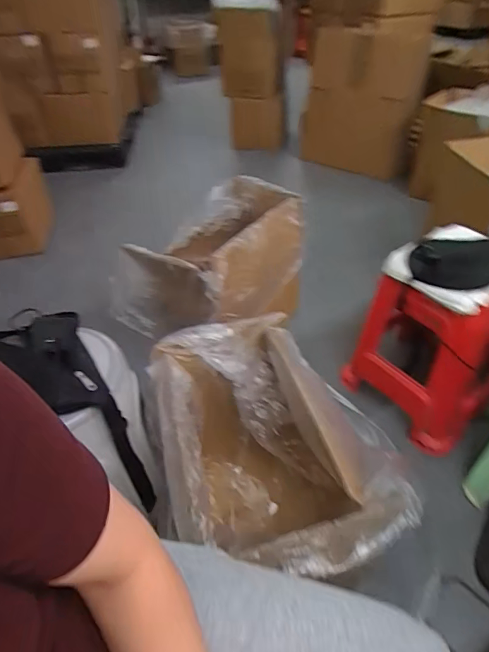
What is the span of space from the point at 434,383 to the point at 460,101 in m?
1.624

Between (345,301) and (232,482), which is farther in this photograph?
(345,301)

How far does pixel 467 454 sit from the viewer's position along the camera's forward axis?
1194mm

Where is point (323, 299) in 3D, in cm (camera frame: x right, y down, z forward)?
(36.7, -12.5, 204.7)

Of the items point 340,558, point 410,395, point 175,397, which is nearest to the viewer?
point 340,558

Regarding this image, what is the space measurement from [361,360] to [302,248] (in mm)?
415

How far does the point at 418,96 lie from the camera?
232.8 centimetres

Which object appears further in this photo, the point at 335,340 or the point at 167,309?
the point at 335,340

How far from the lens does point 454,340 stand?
985 mm

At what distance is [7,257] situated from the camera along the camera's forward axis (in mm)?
2062

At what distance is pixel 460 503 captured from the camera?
3.561 ft

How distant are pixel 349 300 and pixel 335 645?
1737 mm

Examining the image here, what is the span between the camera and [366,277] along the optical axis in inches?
80.69

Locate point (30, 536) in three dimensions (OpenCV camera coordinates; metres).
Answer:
(-0.108, 0.106, 0.220)

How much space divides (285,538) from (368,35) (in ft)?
8.022

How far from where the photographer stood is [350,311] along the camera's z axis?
2.014 metres

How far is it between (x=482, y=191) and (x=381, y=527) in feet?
4.605

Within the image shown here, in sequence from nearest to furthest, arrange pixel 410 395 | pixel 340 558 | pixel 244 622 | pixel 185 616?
pixel 185 616 → pixel 244 622 → pixel 340 558 → pixel 410 395

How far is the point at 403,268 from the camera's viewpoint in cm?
109.5

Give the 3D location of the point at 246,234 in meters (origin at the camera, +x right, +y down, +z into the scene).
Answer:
(0.004, -0.254, 1.222)

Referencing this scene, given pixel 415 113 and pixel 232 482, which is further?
pixel 415 113

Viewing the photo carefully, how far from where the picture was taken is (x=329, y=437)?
2.481 feet

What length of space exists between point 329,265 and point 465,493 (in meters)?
1.192
